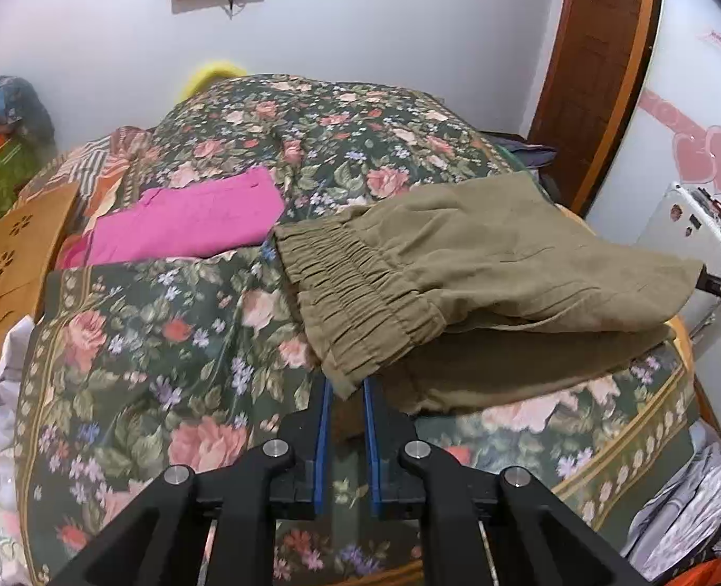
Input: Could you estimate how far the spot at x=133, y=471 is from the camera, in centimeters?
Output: About 14.7 cm.
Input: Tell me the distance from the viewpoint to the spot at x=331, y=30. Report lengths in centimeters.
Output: About 118.7 cm.
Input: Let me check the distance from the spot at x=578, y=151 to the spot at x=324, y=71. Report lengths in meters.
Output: About 1.670 m.
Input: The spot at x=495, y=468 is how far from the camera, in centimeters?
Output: About 13.0 cm.
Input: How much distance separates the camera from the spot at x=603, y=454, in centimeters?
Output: About 12.1 cm.
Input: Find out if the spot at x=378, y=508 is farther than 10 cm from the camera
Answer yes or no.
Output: No.
